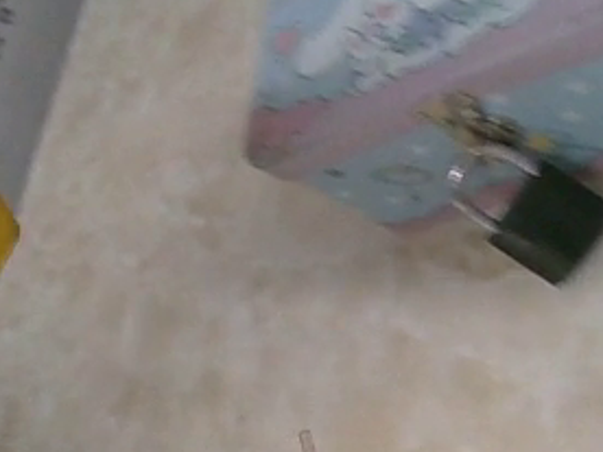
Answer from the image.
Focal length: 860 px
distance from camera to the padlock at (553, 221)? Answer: 273 millimetres
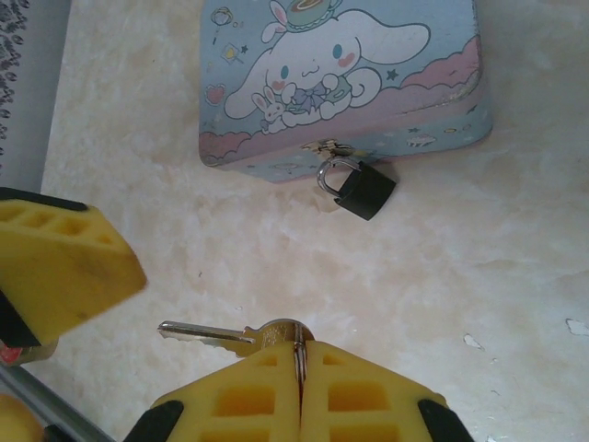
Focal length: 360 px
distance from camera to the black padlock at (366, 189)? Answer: 233 millimetres
